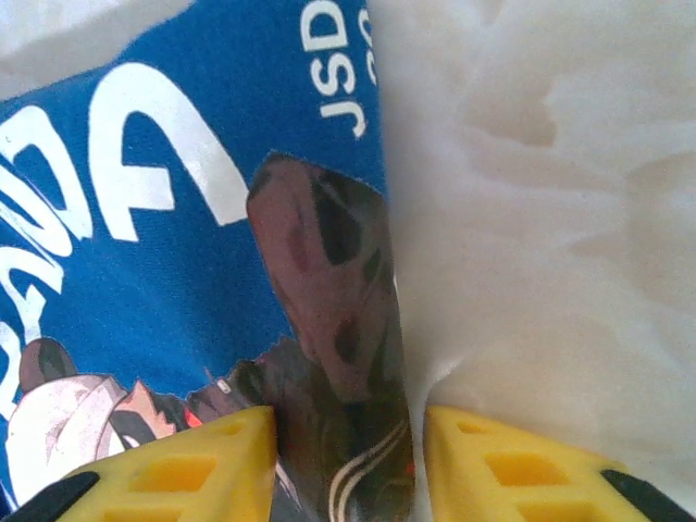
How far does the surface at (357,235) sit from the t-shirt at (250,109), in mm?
roughly 27 mm

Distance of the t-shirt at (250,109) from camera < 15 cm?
yes

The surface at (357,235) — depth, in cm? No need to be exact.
roughly 7 cm

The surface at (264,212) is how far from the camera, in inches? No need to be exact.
roughly 3 in

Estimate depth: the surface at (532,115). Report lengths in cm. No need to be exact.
roughly 7 cm

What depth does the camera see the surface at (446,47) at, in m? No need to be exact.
roughly 0.07 m

